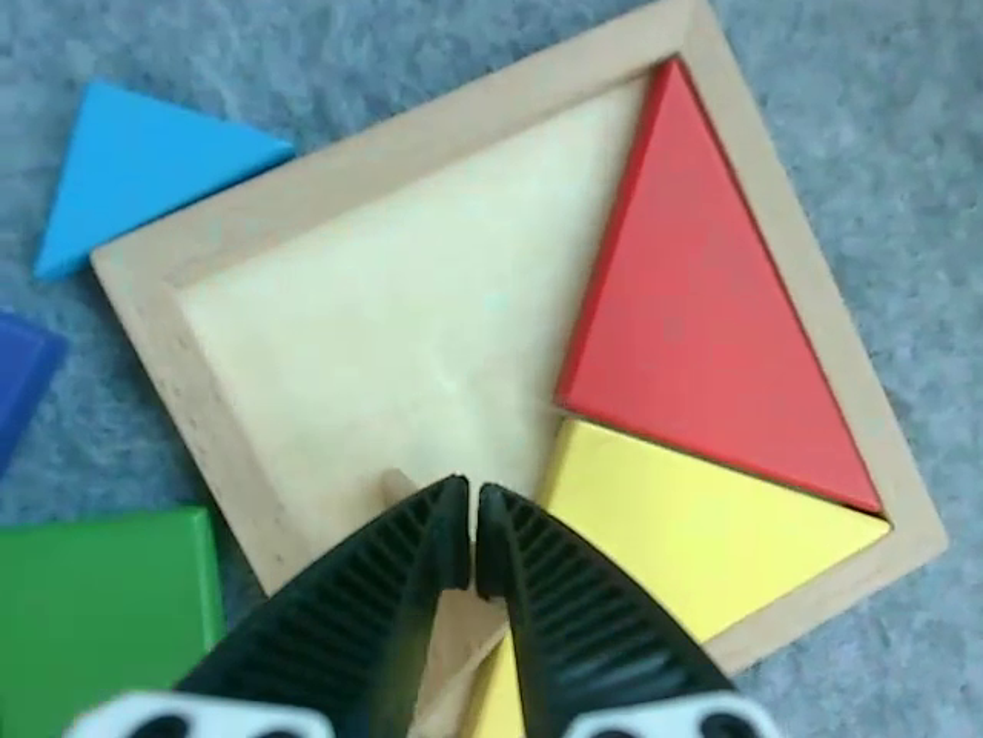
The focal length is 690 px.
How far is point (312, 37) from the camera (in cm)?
12.3
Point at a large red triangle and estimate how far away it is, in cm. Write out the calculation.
Position in the image: (691, 308)
Edge pixels: (559, 384), (780, 284)
Size in pixels = √((780 - 559)² + (384 - 284)²) = 243 px
Real size ≈ 4.7 cm
Distance = focal length × real size / size in pixels = 690 × 4.7 / 243 = 13.3 cm
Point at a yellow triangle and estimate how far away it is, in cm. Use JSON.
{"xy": [691, 531], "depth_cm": 13.0}
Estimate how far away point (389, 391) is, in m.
0.126
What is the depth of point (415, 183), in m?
0.124
